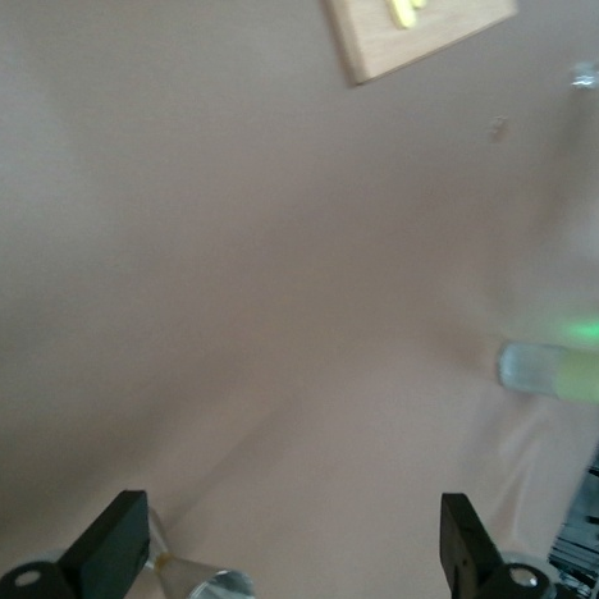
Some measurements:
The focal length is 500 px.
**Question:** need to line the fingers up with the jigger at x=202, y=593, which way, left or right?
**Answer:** Left.

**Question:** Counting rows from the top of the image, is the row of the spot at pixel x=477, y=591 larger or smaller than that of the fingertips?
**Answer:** Larger.

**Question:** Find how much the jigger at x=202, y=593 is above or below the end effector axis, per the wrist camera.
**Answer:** Down 106 millimeters.

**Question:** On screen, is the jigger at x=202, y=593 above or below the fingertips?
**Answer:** Below.

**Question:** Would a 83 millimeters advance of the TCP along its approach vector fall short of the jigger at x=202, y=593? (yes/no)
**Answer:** Yes.

